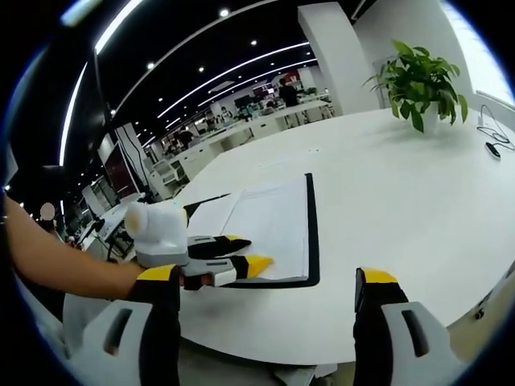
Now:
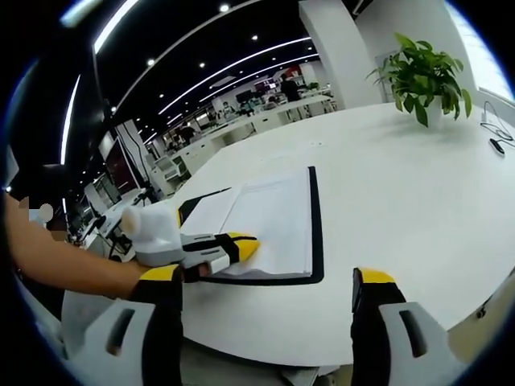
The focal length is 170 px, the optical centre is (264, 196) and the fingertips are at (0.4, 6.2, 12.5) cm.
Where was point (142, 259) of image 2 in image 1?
[144, 260]
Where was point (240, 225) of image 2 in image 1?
[239, 230]
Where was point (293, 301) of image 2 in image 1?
[291, 303]
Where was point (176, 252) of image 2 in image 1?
[181, 256]
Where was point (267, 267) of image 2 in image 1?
[266, 271]
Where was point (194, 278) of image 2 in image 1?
[195, 281]
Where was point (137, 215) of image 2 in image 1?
[143, 212]
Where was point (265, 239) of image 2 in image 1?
[263, 244]
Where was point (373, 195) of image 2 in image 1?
[369, 201]
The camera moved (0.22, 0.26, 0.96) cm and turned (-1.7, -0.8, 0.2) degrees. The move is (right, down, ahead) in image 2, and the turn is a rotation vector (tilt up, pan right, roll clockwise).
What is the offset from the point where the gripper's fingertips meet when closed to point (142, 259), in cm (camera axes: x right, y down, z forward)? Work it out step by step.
Match in image 1: (144, 260)
Lens distortion: too large to triangulate
Estimated depth: about 15.3 cm
Right of the camera: about -14.3 cm
Down from the camera: about 7.4 cm
From the fingertips = (right, down, depth) - fingertips = (-14.3, 7.4, 15.3) - (0.4, 6.2, 12.5) = (-14.7, 1.2, 2.8) cm
Would closing now pinch that exact spot? no
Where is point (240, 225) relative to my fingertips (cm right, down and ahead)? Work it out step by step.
Match in image 1: (239, 230)
Lens distortion: small
Corrected for the turn = (239, 230) rotated by (1.7, 0.8, -0.2) degrees = (242, 225)
Parallax in x = 242 - 240 = 2 px, too small to triangulate
Estimated depth: about 33.3 cm
Right of the camera = (x - centre x) * depth / focal length = (240 - 264) * 33.3 / 170 = -4.7 cm
Down from the camera = (y - centre y) * depth / focal length = (225 - 196) * 33.3 / 170 = 5.7 cm
From the fingertips = (right, down, depth) - fingertips = (-4.7, 5.7, 33.3) - (0.4, 6.2, 12.5) = (-5.1, -0.5, 20.8) cm
Would closing now pinch that exact spot? no
